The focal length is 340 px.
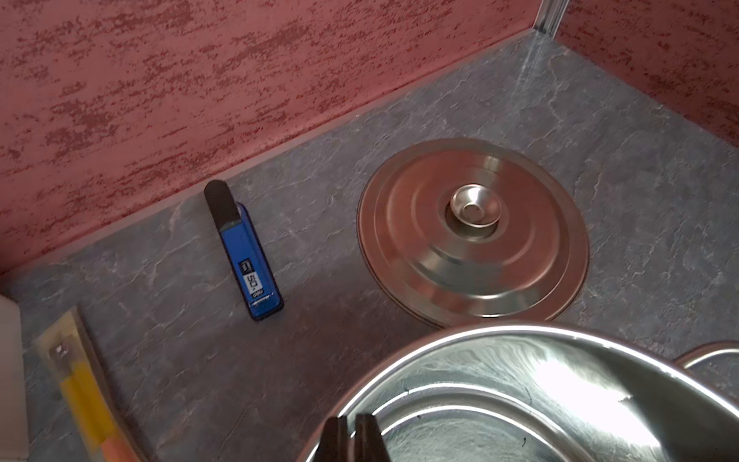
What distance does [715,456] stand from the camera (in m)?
0.18

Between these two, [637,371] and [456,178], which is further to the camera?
[456,178]

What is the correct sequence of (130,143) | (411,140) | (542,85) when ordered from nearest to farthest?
(130,143), (411,140), (542,85)

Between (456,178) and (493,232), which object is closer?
(493,232)

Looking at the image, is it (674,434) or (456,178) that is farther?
(456,178)

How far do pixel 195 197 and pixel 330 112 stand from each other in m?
0.23

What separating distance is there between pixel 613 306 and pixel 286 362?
341mm

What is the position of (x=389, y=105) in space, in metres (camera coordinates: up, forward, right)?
(0.182, 0.541, 0.029)

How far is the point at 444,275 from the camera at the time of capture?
1.223 feet

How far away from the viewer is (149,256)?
399 millimetres

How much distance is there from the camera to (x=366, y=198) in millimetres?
441

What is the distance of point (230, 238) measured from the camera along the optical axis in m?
0.36

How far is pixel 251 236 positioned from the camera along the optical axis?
0.37 m

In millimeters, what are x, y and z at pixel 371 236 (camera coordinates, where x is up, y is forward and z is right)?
(-7, 409, 1)

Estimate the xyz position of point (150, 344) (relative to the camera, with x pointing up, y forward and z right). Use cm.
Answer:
(-11.1, 34.3, -22.8)

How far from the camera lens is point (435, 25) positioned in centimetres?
55.1

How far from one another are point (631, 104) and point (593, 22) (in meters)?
0.20

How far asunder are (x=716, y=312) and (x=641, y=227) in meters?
0.10

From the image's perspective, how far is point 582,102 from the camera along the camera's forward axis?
1.780 feet

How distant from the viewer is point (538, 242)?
396 mm

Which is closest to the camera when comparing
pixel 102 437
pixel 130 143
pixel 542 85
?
pixel 102 437

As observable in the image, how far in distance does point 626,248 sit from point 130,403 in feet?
1.79

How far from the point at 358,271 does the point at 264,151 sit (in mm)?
239
